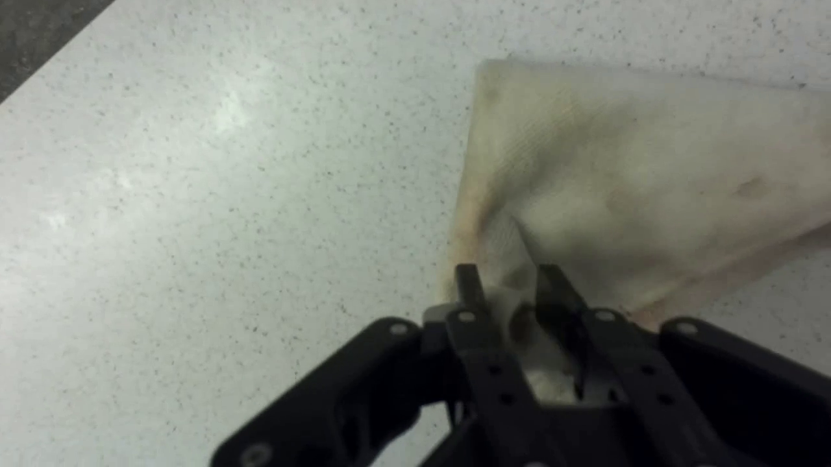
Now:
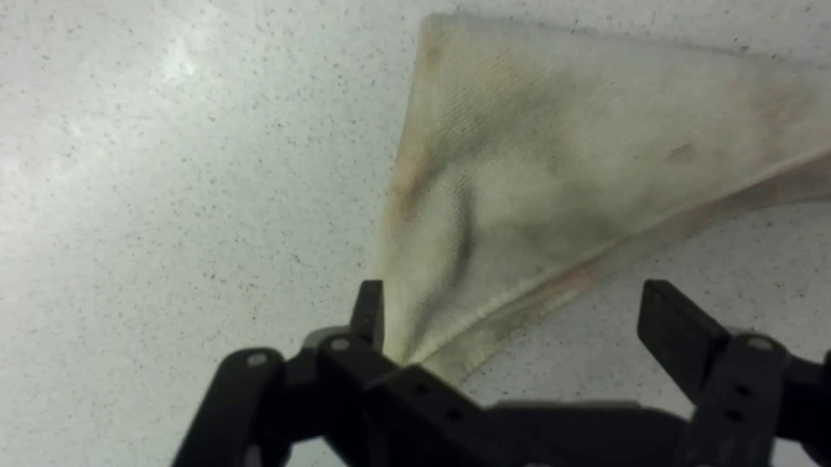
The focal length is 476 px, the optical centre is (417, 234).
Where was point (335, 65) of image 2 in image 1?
[387, 112]
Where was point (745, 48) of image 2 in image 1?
[802, 85]
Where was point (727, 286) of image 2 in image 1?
[803, 330]
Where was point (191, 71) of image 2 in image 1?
[243, 123]
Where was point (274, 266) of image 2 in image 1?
[319, 318]
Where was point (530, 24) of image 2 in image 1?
[582, 67]
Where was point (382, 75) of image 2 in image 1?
[434, 121]
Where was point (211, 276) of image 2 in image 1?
[253, 329]
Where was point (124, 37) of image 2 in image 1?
[180, 92]
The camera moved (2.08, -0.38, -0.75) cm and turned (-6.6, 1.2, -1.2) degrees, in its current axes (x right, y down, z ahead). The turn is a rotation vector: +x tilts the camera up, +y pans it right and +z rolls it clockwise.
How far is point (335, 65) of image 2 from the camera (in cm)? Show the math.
Match in image 1: (387, 112)
Lens distortion: small
Without the rotation = (387, 112) rotated by (6.6, -1.2, 1.2) degrees = (379, 51)
Shift in x = 379 - 335 = 44 px
Pixels from centre = 379 - 417 = -38 px
Depth = (focal length * move right - pixels from centre * move ahead) / shift = (476 * 2.08 - (-38) * (-0.75)) / 44 = (990.08 - 28.5) / 44 = 961.58 / 44 = 21.9 cm
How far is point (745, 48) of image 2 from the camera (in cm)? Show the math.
Match in image 1: (802, 85)
Lens distortion: small
Without the rotation = (802, 85) rotated by (6.6, -1.2, 1.2) degrees = (805, 34)
Shift in x = 805 - 745 = 60 px
Pixels from centre = 805 - 417 = 388 px
Depth = (focal length * move right - pixels from centre * move ahead) / shift = (476 * 2.08 - 388 * (-0.75)) / 60 = (990.08 - (-291)) / 60 = 1281.08 / 60 = 21.4 cm
